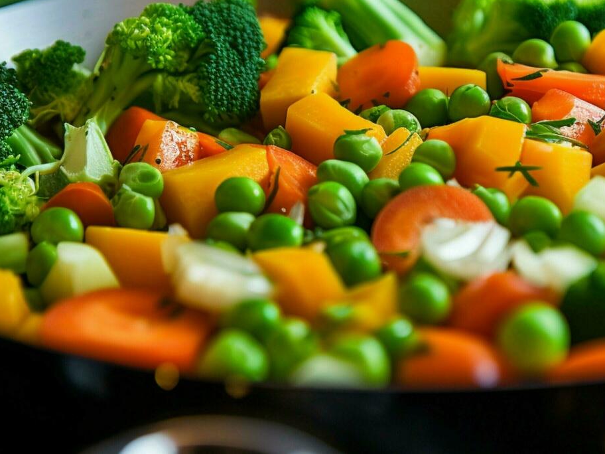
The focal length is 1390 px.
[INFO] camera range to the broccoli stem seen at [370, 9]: 30.5 centimeters.
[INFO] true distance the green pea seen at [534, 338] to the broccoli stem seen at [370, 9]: 13.3 centimeters.
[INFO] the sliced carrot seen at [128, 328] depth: 19.4 centimeters.
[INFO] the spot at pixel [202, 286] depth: 20.0 centimeters.
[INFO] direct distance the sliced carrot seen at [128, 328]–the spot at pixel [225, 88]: 8.6 centimeters.
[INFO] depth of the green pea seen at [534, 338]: 18.6 centimeters.
